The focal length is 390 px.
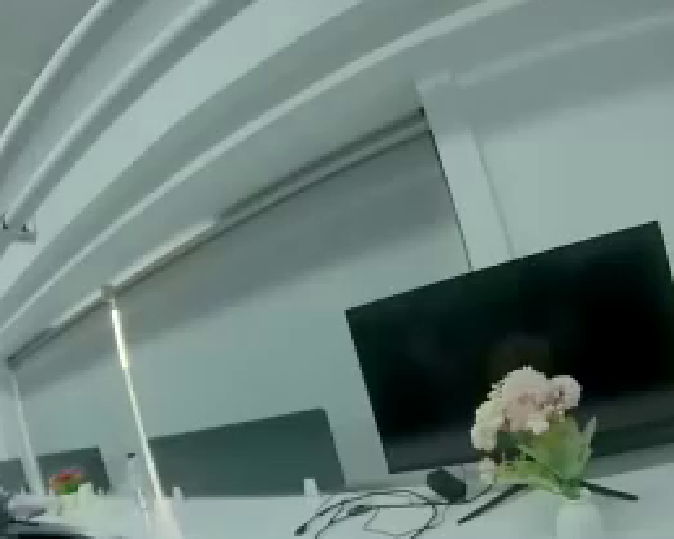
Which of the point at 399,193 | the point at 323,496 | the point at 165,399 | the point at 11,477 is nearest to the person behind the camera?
the point at 323,496

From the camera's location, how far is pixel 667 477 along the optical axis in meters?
0.504

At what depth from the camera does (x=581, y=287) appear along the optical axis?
23.90 inches

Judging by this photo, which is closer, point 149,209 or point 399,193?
point 399,193

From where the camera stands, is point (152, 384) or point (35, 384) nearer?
point (152, 384)

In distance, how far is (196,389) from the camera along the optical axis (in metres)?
1.539

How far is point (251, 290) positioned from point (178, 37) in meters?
0.839

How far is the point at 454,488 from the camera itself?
73.0 cm

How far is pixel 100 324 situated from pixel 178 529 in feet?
4.506

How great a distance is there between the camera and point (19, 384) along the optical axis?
250.7 cm

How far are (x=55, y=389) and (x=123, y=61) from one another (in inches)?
83.15

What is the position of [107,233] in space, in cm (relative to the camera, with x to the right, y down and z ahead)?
(-96.6, -18.1, 157.3)

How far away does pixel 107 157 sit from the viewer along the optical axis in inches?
55.55

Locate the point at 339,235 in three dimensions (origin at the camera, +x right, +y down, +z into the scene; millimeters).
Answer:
(8, -110, 1279)

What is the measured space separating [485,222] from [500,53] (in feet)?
1.470

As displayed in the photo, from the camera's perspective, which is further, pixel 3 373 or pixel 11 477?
pixel 3 373

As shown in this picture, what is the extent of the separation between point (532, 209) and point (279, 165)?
821 mm

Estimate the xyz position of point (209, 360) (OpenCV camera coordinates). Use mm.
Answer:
(-515, 353, 1510)

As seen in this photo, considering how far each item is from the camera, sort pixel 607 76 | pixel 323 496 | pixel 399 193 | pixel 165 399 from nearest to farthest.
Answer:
pixel 607 76 → pixel 323 496 → pixel 399 193 → pixel 165 399

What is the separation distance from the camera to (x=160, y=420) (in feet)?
5.416

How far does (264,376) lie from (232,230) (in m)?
0.564

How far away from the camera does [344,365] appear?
4.011 ft

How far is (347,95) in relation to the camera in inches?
43.69
